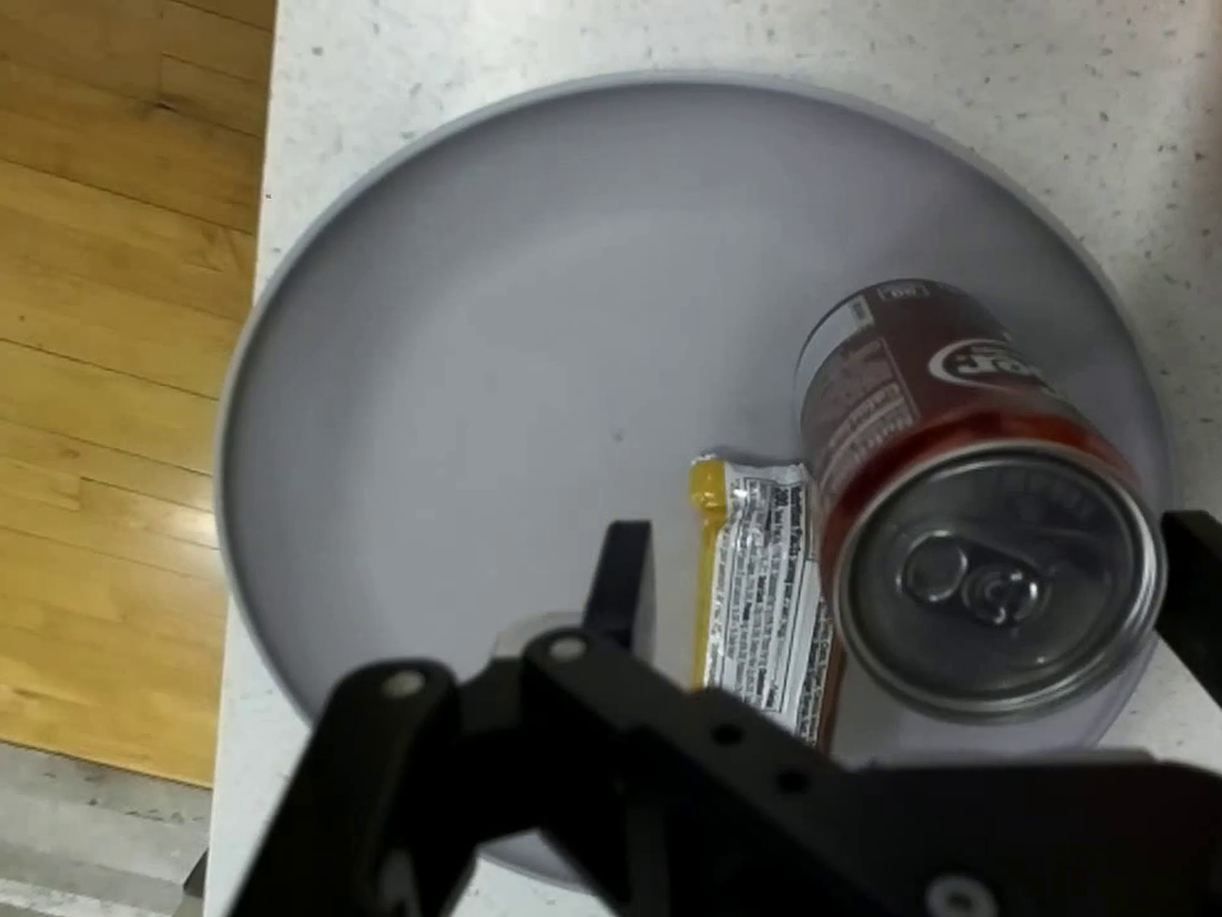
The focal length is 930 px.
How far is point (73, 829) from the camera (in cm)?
155.0
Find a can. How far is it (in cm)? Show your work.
Position in the image: (989, 543)
Edges: (819, 554), (1105, 440)
Size in pixels = √((1105 - 819)² + (554 - 440)²) = 308 px
Actual size ≈ 4.9 cm
Distance = focal length × actual size / size in pixels = 930 × 4.9 / 308 = 14.8 cm
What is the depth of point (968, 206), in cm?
22.1
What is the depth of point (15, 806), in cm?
153.0
